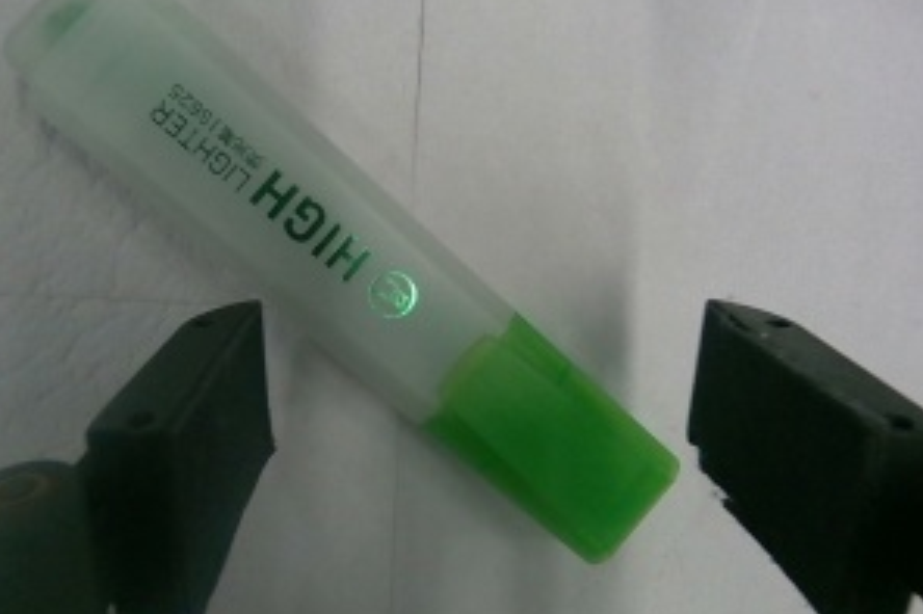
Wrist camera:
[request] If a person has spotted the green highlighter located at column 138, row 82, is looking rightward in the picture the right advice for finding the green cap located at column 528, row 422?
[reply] yes
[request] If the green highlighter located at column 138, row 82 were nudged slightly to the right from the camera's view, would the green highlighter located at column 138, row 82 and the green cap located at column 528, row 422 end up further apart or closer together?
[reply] closer together
